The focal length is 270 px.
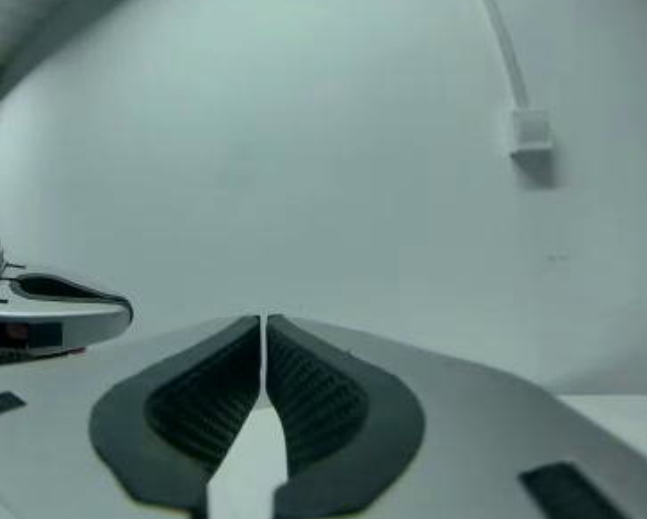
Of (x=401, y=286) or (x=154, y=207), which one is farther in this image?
(x=154, y=207)

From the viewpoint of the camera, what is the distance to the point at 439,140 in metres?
0.53

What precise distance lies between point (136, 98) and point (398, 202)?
865mm

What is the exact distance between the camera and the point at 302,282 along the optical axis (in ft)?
2.10

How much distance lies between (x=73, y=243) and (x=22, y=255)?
677 mm

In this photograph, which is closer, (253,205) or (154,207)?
(253,205)

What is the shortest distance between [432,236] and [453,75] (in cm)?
34.9

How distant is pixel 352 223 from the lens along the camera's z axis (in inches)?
23.41

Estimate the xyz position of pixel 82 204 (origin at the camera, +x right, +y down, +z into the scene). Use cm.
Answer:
(-91.1, -16.3, 76.0)

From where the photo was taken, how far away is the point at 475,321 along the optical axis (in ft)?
1.92

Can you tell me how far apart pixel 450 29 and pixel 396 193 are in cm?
40.4

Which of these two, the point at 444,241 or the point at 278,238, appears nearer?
the point at 444,241

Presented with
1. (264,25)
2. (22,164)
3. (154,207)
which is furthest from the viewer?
(22,164)

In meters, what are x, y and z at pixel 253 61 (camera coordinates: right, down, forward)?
(-0.162, -0.505, 0.553)

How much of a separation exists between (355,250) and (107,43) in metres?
1.22

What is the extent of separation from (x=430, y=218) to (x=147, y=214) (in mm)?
767

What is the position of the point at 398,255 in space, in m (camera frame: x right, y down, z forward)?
(0.159, -0.005, 0.590)

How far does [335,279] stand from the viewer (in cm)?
62.5

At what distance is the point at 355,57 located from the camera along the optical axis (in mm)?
516

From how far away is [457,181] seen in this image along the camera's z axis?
1.764 ft

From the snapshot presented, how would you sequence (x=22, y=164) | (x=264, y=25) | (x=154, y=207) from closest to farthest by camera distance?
(x=264, y=25), (x=154, y=207), (x=22, y=164)

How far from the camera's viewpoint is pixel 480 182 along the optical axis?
0.53 metres

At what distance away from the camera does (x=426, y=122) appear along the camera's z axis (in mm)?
523
